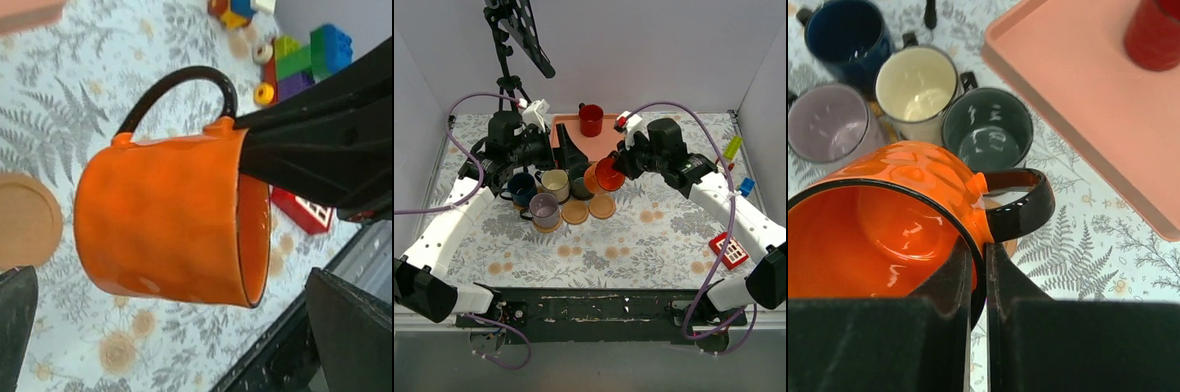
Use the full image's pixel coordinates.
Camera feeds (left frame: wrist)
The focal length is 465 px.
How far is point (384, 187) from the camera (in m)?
0.218
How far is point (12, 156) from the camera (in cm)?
42.8
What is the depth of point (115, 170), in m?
0.221
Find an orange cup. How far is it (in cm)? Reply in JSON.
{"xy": [168, 218], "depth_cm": 20.5}
